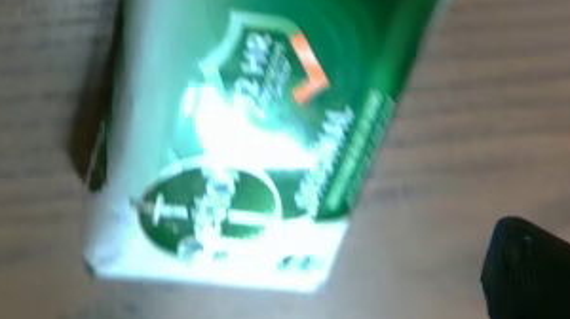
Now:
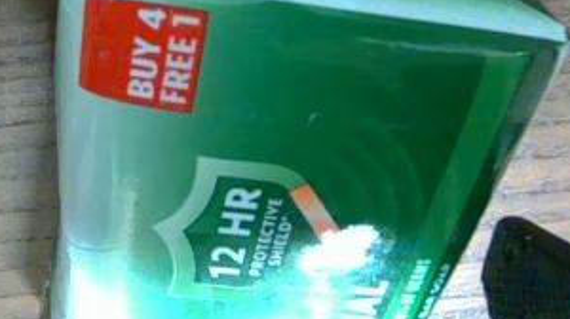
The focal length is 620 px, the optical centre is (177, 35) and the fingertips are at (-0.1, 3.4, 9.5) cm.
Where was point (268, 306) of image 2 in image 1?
[271, 129]
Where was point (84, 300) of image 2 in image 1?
[141, 126]
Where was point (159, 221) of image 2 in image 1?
[201, 60]
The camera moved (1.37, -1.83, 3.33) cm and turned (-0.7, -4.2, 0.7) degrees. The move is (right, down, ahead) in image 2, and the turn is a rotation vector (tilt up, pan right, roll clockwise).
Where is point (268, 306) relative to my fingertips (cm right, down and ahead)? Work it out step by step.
Same point in image 1: (271, 129)
Lens distortion: small
With the camera's turn undone = (271, 129) rotated by (0.7, 4.2, -0.7) degrees = (319, 121)
Shift in y = 121 - 306 = -185 px
Pixels from centre = 121 - 35 = 86 px
Depth = (focal length · move down - pixels from centre · move ahead) / shift = (620 · (-1.83) - 86 · 3.33) / (-185) = (-1134.6 - 286.38) / (-185) = -1420.98 / (-185) = 7.7 cm
Right of the camera = (x - centre x) · depth / focal length = (268 - 177) · 7.7 / 620 = 1.1 cm
Down from the camera = (y - centre y) · depth / focal length = (306 - 35) · 7.7 / 620 = 3.4 cm
Offset = (right, down, depth) - fingertips = (1.1, 3.4, 7.7) - (-0.1, 3.4, 9.5) = (1.2, 0.0, -1.8) cm
Between the fingers? yes
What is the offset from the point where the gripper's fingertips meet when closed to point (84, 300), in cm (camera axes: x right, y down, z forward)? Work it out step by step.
Same point in image 1: (141, 126)
Lens distortion: small
With the camera's turn undone = (141, 126) rotated by (0.7, 4.2, -0.7) degrees = (188, 118)
Shift in y = 118 - 300 = -182 px
Pixels from centre = 118 - 35 = 83 px
Depth = (focal length · move down - pixels from centre · move ahead) / shift = (620 · (-1.83) - 83 · 3.33) / (-182) = (-1134.6 - 276.39) / (-182) = -1410.99 / (-182) = 7.8 cm
Right of the camera = (x - centre x) · depth / focal length = (84 - 177) · 7.8 / 620 = -1.2 cm
Down from the camera = (y - centre y) · depth / focal length = (300 - 35) · 7.8 / 620 = 3.3 cm
Offset = (right, down, depth) - fingertips = (-1.2, 3.3, 7.8) - (-0.1, 3.4, 9.5) = (-1.1, -0.1, -1.7) cm
Between the fingers? yes
